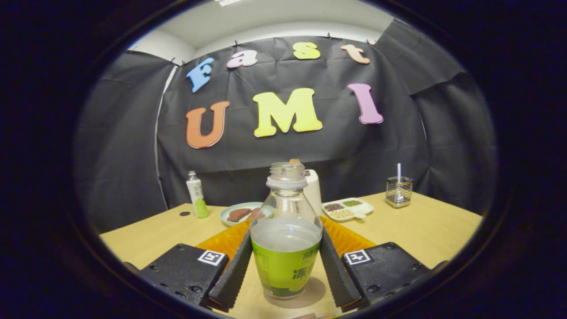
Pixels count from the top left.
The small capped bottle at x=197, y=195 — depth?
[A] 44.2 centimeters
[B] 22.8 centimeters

[A]

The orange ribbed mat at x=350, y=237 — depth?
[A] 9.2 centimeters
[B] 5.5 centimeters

[A]

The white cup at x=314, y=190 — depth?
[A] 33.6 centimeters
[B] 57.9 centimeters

[A]

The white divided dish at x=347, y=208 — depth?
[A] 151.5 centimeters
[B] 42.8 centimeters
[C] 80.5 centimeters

[B]

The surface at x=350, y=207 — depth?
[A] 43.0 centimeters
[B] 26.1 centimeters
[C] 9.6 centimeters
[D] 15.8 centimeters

[A]

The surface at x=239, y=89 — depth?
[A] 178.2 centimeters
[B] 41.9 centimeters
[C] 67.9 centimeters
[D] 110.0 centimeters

[C]

